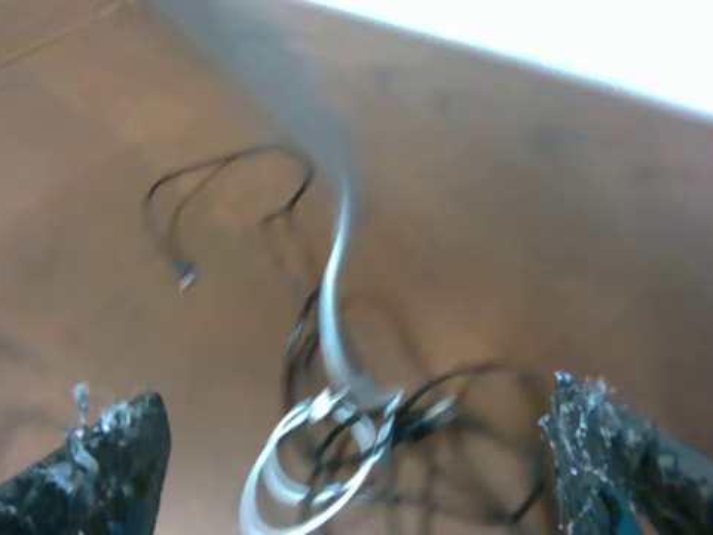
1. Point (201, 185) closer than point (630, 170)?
nope
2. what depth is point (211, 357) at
~342 mm
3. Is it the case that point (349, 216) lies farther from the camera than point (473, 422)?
yep
